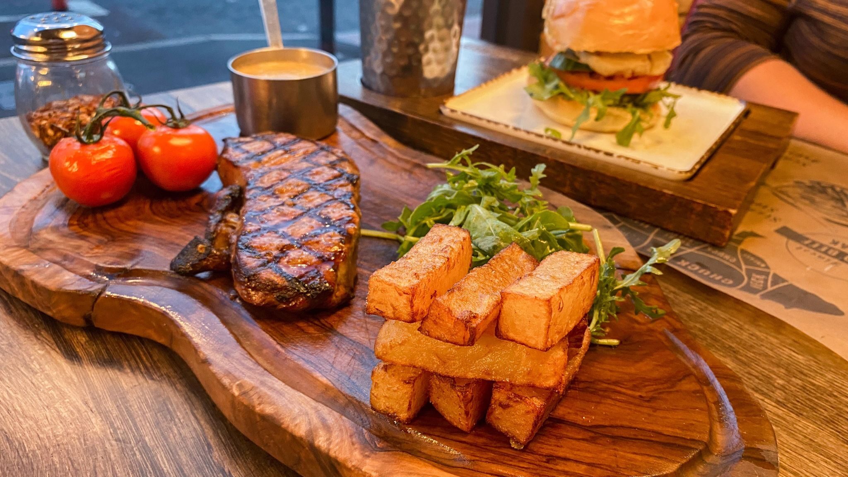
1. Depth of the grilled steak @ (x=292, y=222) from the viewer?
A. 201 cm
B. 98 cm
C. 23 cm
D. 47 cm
D
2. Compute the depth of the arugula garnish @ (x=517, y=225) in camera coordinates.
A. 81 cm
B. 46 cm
B
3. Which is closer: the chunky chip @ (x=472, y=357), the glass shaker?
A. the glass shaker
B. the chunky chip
B
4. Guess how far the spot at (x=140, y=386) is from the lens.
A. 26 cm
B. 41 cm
B
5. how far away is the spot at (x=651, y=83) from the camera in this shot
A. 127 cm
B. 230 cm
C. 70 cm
C
